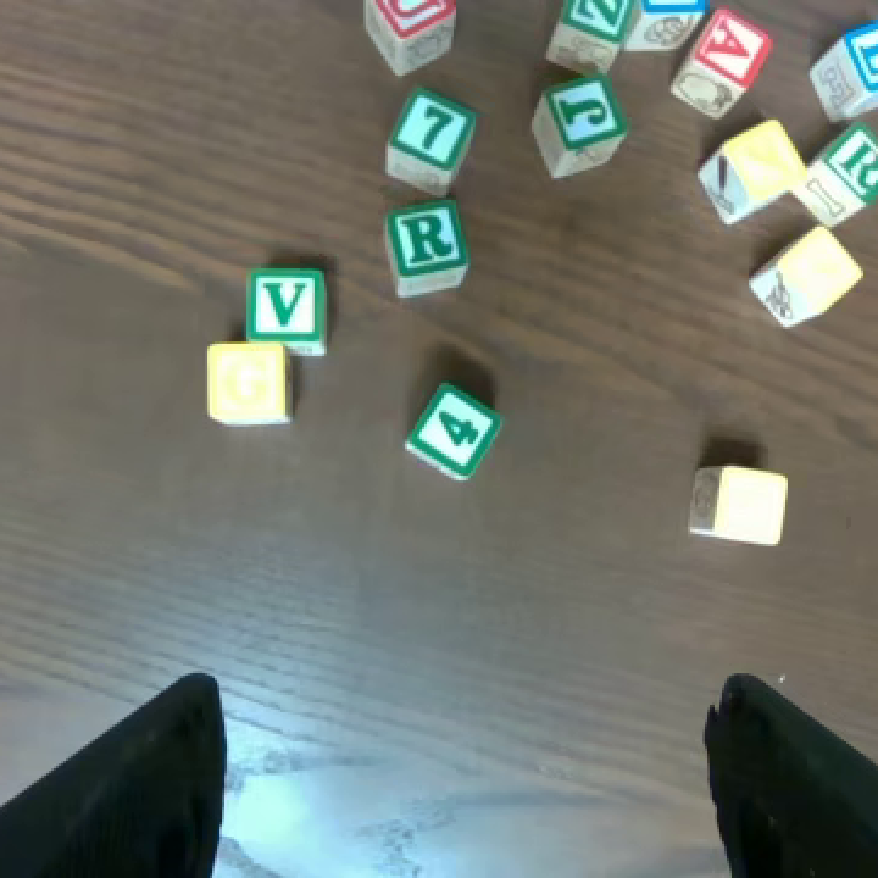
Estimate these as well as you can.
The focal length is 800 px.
(1) For the green-framed cube at pixel (459,425) to have a larger x coordinate than the yellow-faced cube at pixel (247,367), which way must the x-axis increase across the image: left or right?
Solution: Right
(2) Sweeping across the picture rightward, which of the green-framed cube at pixel (459,425) or the yellow-faced cube at pixel (247,367) gets touched last?
Solution: The green-framed cube
